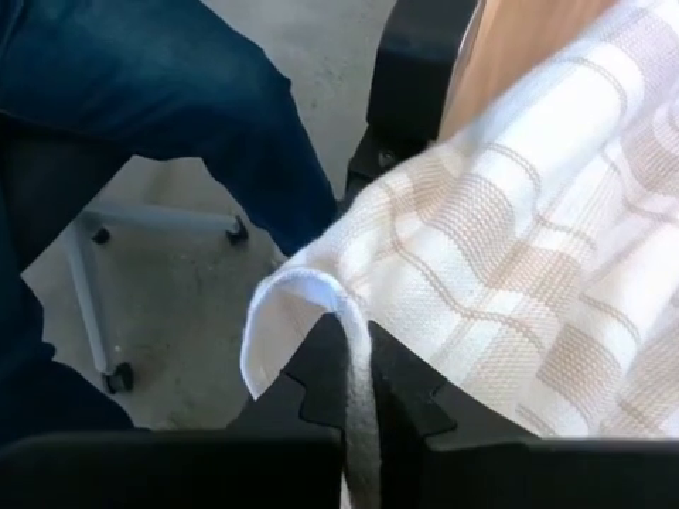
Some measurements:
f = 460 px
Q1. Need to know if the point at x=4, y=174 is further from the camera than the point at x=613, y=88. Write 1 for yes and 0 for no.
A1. 1

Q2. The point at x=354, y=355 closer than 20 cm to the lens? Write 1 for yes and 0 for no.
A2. 1

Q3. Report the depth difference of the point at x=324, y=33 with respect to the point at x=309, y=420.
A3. Roughly 124.7 cm.

